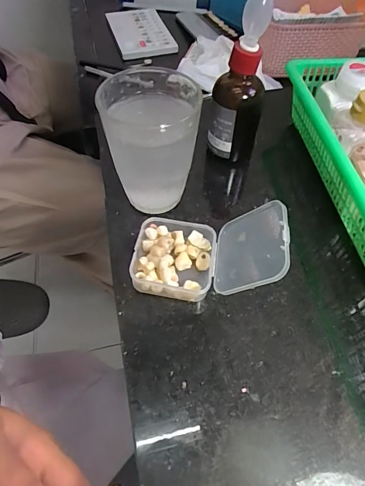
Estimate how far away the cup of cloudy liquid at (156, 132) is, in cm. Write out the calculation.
Edges: (149, 66), (149, 214)
Actual size ~ 10.8 cm
Size in the image = 214 - 66 = 148 px
Focal length ~ 350 px
Depth = focal length * actual size / size in the image = 350 * 10.8 / 148 = 25.5 cm
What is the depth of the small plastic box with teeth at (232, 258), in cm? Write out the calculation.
Edges: (129, 266), (289, 244)
Actual size ~ 10.8 cm
Size in the image = sqrt((289 - 129)**2 + (266 - 244)**2) = 162 px
Depth = focal length * actual size / size in the image = 350 * 10.8 / 162 = 23.3 cm
